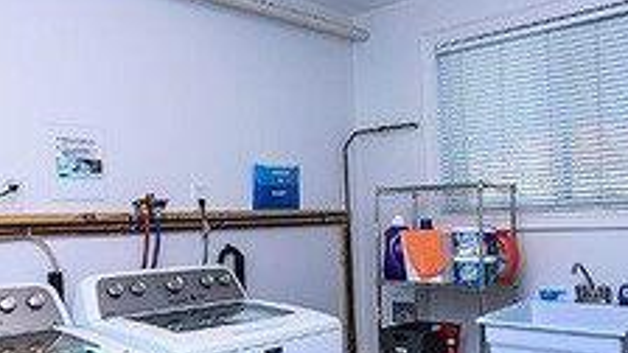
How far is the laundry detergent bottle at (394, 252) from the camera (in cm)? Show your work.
Edges: (394, 216), (394, 281)
Actual size ≈ 31.0 cm
Size in pixels = 281 − 216 = 65 px
Focal length ≈ 660 px
Distance = focal length × actual size ÷ size in pixels = 660 × 31.0 ÷ 65 = 314.8 cm
